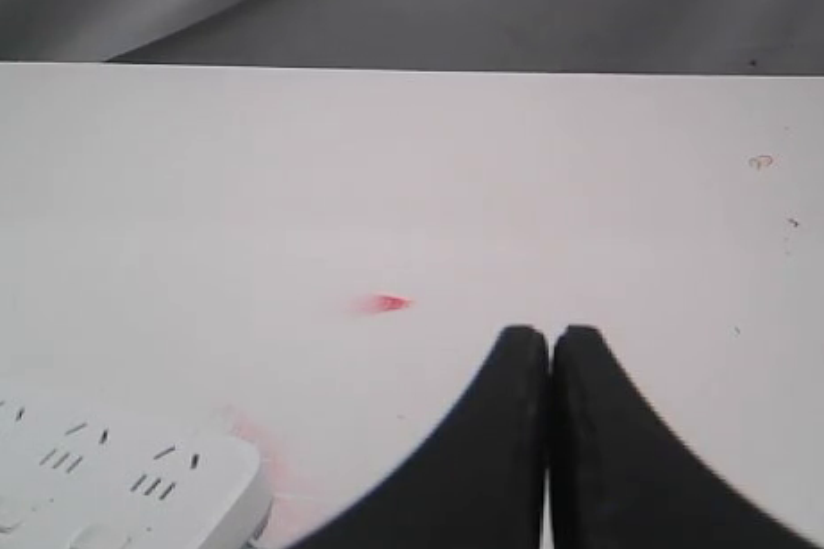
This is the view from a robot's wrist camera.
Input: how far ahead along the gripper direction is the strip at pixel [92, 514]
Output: Around 14.3 centimeters
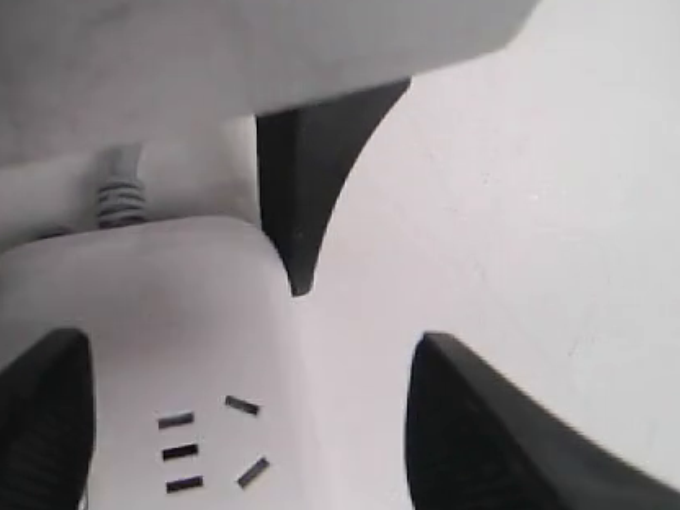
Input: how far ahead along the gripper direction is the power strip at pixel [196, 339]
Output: Around 5.2 centimeters
